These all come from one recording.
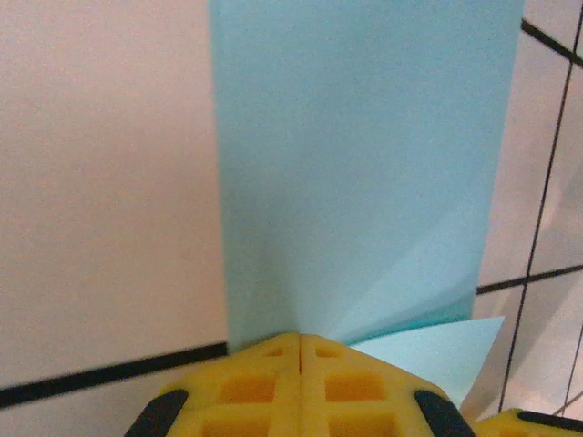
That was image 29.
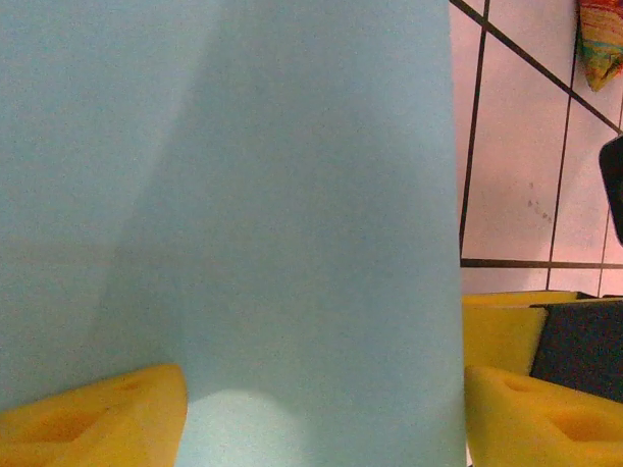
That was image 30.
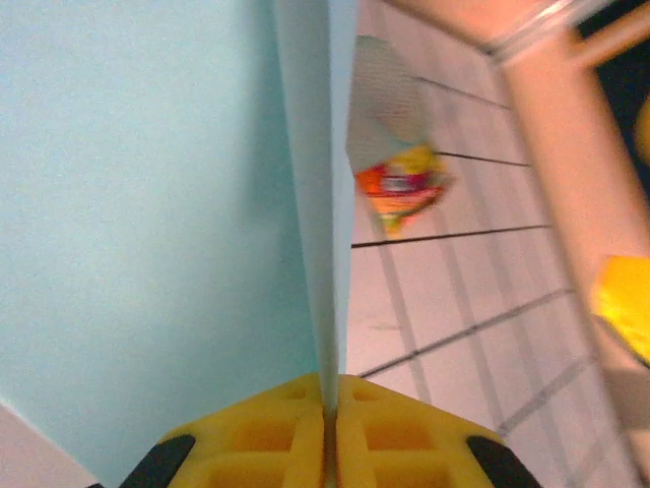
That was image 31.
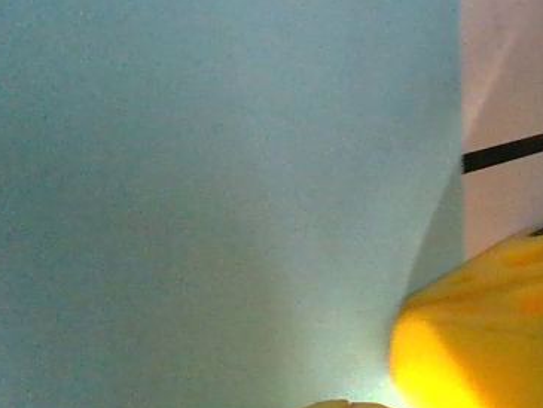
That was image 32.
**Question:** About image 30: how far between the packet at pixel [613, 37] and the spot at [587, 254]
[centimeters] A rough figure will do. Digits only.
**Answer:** 14

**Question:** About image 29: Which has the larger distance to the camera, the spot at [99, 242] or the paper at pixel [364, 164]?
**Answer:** paper at pixel [364, 164]

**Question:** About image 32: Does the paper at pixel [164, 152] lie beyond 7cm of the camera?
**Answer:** Yes.

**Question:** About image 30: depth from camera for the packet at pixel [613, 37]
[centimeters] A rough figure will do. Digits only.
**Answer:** 21

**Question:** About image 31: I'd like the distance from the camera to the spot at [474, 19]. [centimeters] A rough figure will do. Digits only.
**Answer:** 62

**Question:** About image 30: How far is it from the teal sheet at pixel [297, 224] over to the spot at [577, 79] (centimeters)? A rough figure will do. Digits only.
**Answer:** 23

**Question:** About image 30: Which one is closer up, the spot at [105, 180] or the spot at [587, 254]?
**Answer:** spot at [105, 180]

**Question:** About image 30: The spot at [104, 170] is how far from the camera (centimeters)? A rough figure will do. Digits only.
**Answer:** 8

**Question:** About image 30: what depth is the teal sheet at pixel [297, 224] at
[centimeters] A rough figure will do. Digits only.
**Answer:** 9

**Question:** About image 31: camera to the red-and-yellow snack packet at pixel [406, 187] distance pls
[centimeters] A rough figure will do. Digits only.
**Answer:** 36

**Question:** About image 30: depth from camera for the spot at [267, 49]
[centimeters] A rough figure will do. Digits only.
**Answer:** 9

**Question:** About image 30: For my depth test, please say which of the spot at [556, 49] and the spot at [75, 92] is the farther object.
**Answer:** spot at [556, 49]

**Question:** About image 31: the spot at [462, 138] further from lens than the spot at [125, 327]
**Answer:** Yes.

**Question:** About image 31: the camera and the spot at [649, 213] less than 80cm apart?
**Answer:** Yes.

